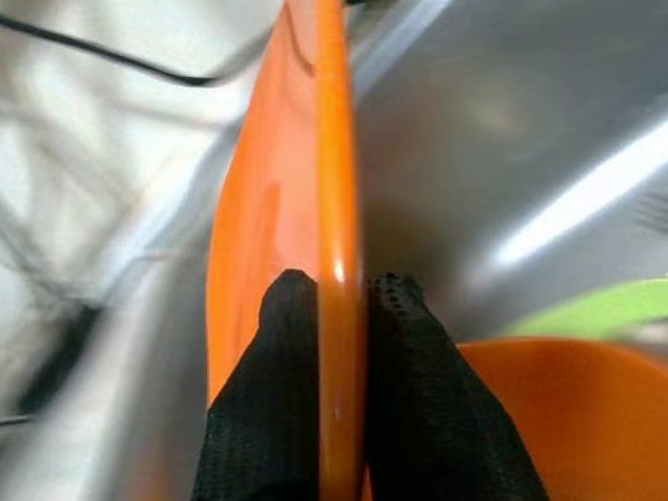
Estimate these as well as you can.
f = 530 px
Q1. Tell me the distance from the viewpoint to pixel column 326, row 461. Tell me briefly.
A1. Maybe 63mm.

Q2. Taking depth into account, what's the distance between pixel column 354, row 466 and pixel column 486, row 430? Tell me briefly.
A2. Roughly 17mm in a straight line.

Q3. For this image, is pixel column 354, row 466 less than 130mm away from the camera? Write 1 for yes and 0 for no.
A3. 1

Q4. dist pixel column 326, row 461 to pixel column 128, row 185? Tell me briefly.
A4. It comes to 448mm.

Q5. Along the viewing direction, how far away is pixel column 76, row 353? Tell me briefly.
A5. It's roughly 482mm from the lens.

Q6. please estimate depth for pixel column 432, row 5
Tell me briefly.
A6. I'd estimate 294mm.

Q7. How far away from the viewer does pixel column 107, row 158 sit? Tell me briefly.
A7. The camera is 442mm from pixel column 107, row 158.

